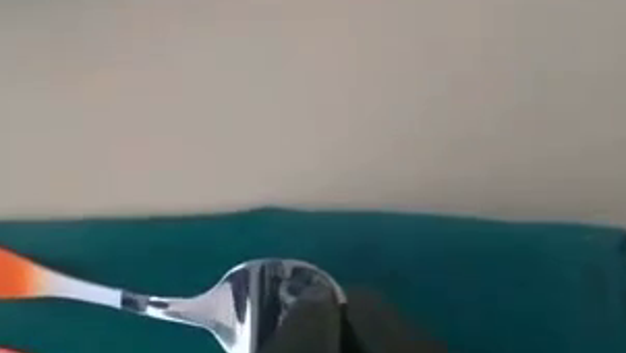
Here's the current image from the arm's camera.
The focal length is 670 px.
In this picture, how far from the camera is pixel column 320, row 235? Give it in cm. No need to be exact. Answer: 16 cm
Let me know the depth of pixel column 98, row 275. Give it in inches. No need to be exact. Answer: 8 in
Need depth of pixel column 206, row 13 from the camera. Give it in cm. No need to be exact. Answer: 18 cm
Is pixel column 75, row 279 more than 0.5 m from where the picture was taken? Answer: no
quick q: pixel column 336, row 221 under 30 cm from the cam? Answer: yes
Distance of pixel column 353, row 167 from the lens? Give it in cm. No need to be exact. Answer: 16 cm
